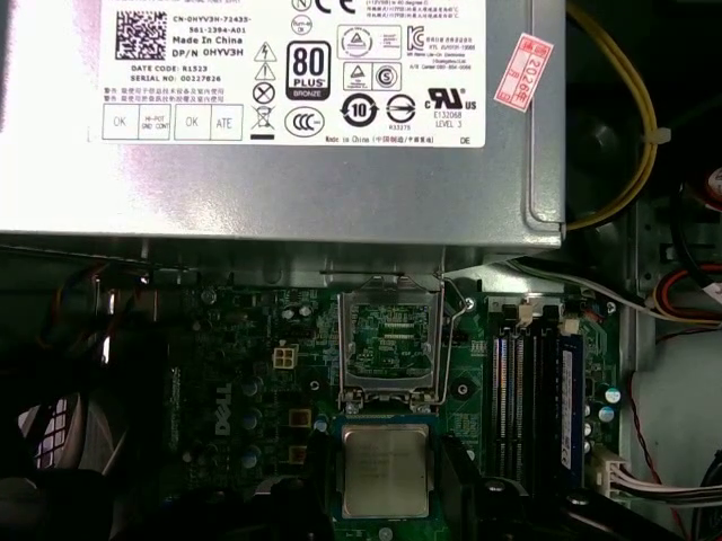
Depth reading at the cpu @ [386, 467] in centimeters? No need to be exact. Write numbers in words.
Answer: fifteen centimetres
Depth reading at the socket @ [389, 342] in centimeters? No need to be exact. Write numbers in words.
Answer: twenty-three centimetres
Depth reading at the large grey power supply @ [283, 125] in centimeters? No need to be exact. Write numbers in words.
Answer: nine centimetres
